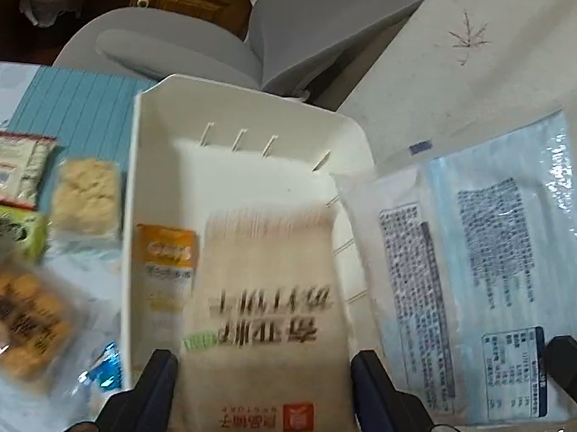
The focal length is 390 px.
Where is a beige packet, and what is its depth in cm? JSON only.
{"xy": [263, 395], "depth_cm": 10.3}
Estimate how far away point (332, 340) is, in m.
0.106
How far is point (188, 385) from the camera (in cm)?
10.8
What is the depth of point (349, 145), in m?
0.413
